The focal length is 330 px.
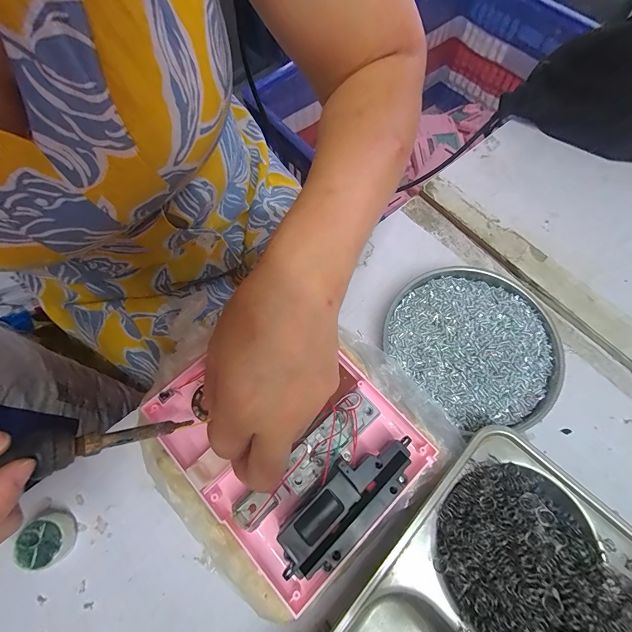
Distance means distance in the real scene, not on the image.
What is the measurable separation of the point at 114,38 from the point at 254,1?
112 millimetres

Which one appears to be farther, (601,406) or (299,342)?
(601,406)

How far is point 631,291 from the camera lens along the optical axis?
294mm

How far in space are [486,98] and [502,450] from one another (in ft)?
4.293

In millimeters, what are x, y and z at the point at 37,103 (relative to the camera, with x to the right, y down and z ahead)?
(-138, -105, 165)

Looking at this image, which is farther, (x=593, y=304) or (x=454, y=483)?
(x=593, y=304)

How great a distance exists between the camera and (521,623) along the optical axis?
0.602 ft

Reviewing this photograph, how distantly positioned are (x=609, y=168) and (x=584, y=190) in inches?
1.74

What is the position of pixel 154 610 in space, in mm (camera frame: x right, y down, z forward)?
(-110, 201, 228)

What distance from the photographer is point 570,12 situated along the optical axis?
2.850 feet

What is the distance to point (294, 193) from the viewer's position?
45.1 cm

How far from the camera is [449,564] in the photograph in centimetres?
20.2

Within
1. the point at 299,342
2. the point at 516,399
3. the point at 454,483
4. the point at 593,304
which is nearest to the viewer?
the point at 299,342

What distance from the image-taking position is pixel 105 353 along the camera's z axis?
1.315 ft

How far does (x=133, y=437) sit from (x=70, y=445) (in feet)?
0.104

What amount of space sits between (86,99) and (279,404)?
190mm

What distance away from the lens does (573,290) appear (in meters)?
0.294

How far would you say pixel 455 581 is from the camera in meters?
0.199

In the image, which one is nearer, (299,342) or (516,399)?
(299,342)

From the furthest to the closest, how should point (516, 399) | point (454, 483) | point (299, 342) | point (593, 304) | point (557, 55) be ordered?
point (557, 55) > point (593, 304) > point (516, 399) > point (454, 483) > point (299, 342)

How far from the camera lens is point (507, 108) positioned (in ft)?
1.203

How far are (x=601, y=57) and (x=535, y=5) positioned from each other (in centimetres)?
88.6

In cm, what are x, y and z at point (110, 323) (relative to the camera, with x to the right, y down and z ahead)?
(-23.6, 0.9, 38.4)
